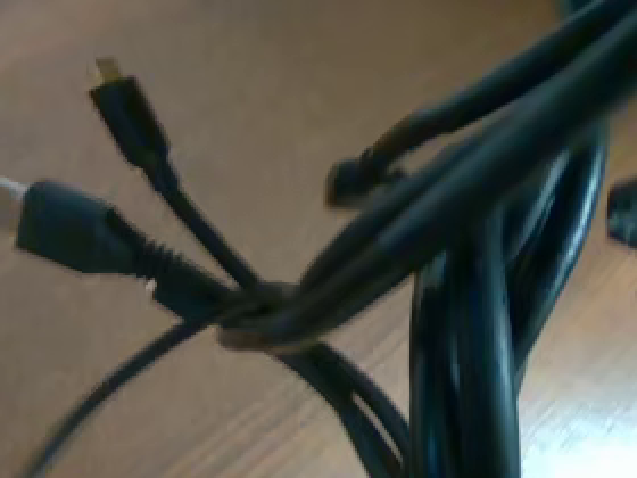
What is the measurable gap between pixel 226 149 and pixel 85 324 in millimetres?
140

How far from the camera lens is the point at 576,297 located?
529 millimetres

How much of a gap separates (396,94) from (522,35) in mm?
156

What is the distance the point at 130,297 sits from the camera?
0.436 metres

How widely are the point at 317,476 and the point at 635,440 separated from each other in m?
0.235

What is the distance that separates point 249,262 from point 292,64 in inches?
6.22

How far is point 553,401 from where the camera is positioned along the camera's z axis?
484 millimetres

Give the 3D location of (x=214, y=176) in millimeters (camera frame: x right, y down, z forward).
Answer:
(-60, -38, 482)

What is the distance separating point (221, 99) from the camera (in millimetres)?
509

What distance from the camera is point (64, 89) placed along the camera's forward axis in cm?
47.9

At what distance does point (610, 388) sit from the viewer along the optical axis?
50.3 centimetres

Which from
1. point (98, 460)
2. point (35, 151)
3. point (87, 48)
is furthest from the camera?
point (87, 48)

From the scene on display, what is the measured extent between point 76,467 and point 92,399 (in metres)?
0.033

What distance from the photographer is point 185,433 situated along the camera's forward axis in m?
0.412

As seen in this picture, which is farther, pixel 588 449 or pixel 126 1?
pixel 126 1

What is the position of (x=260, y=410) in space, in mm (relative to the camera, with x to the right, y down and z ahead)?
(-30, 96, 427)

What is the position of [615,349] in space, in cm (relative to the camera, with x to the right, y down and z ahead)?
(22.0, 8.2, 51.9)

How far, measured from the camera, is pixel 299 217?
488mm

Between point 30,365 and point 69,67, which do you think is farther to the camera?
point 69,67

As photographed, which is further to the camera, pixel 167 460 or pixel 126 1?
pixel 126 1

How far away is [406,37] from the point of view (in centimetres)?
58.6

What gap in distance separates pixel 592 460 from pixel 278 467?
0.215 m

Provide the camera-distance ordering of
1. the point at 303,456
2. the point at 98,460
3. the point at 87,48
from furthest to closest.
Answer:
1. the point at 87,48
2. the point at 303,456
3. the point at 98,460
